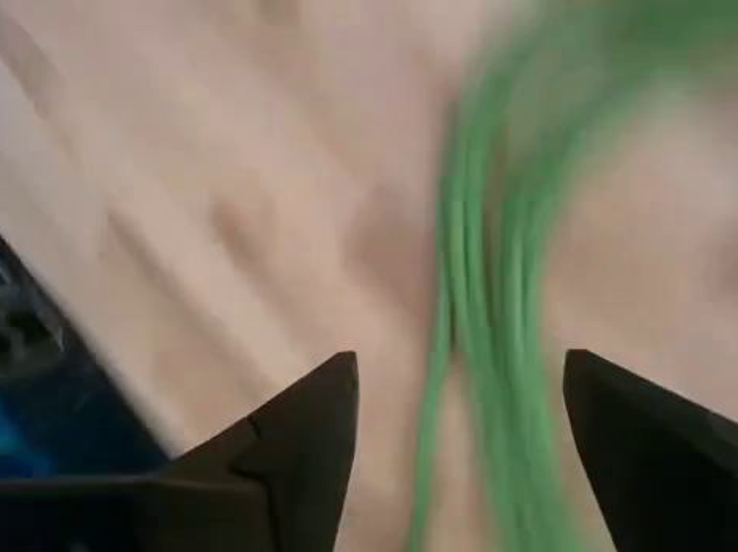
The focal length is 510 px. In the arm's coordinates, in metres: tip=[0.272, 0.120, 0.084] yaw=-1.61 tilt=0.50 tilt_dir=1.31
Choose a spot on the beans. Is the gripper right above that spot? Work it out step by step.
Beans: at (518, 255)
Where the gripper would land: (569, 278)
Gap right in the picture ~ -0.019 m
Gap up in the picture ~ 0.006 m
Picture right, in the arm's axes = (cos(yaw), sin(yaw)) = (cos(-1.61), sin(-1.61)) = (-0.039, -0.999)
Picture up, in the arm's axes = (-sin(yaw), cos(yaw)) = (0.999, -0.039)
Move = gap right * picture right + gap up * picture up = -0.019 * (-0.039, -0.999) + 0.006 * (0.999, -0.039) = (0.007, 0.019) m
New position = tip + move = (0.272, 0.120) + (0.007, 0.019) = (0.279, 0.139) m
Length of the move = sqrt(0.007**2 + 0.019**2) = 0.02025 m
Lined up (within 0.02 m)? 0.02025 >= 0.02, so no
